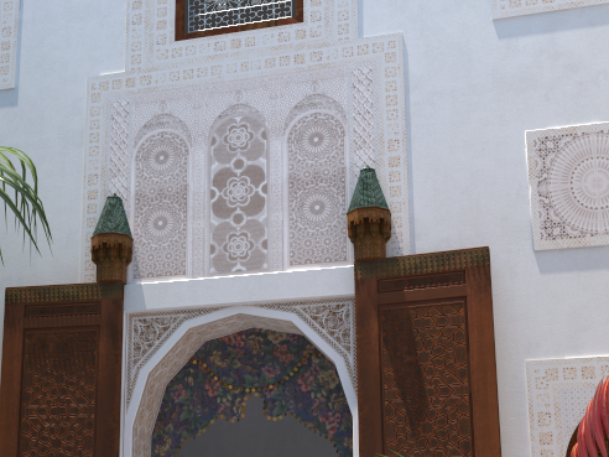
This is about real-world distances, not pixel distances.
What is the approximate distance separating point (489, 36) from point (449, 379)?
5.27 ft

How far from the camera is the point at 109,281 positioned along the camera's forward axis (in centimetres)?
498

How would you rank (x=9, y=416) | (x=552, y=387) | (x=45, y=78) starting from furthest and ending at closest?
1. (x=45, y=78)
2. (x=9, y=416)
3. (x=552, y=387)

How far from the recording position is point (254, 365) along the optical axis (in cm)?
507

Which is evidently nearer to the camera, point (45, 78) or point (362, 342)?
point (362, 342)

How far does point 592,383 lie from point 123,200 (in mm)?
2289

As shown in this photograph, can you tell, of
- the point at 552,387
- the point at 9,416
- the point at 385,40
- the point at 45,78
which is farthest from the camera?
the point at 45,78

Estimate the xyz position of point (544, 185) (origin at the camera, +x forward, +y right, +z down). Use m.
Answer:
(4.79, 1.02, -0.18)

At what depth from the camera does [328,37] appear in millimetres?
5245

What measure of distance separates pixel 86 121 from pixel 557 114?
2.23 metres

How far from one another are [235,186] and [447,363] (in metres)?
1.32

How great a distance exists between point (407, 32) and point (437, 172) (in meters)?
0.71

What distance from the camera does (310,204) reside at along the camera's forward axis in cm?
498

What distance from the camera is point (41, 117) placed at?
5454 mm

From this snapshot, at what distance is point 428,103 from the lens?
5034 millimetres

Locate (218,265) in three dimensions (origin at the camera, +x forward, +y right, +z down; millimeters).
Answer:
(4977, -396, 171)

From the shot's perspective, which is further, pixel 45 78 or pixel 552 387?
pixel 45 78

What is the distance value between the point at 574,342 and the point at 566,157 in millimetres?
809

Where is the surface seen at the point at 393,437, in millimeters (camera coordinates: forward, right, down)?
(4468, 366, 865)

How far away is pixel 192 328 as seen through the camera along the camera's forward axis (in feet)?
16.2

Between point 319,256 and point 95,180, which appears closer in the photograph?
point 319,256

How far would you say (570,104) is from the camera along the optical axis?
192 inches

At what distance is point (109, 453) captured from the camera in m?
4.70
